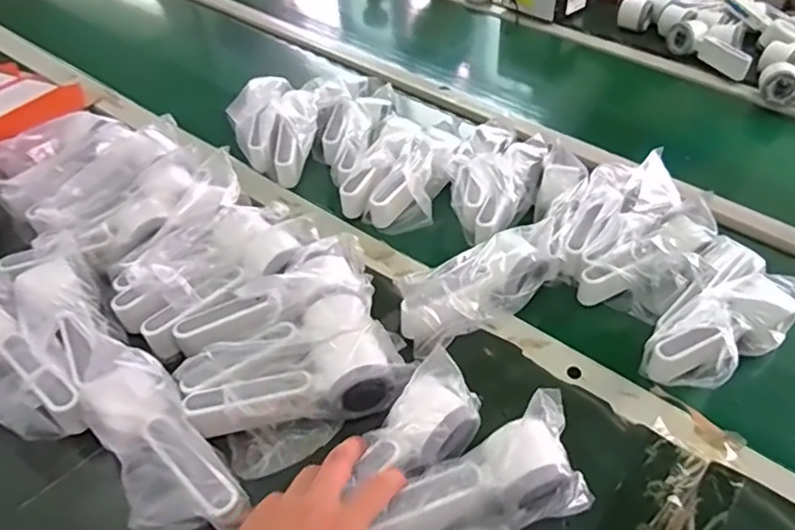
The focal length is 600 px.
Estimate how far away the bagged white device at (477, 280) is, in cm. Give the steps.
Edge pixels: (400, 323), (551, 253)
Real size: about 16.7 cm
Size in pixels = sqrt((551 - 400)^2 + (323 - 253)^2) = 166 px
Distance from the camera = focal length * real size / size in pixels = 600 * 16.7 / 166 = 60.4 cm
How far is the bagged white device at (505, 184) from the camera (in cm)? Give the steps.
Edge pixels: (484, 123), (483, 242)
Real size: about 14.6 cm
Size in pixels = sqrt((484 - 483)^2 + (242 - 123)^2) = 119 px
Distance from the camera = focal length * real size / size in pixels = 600 * 14.6 / 119 = 73.6 cm
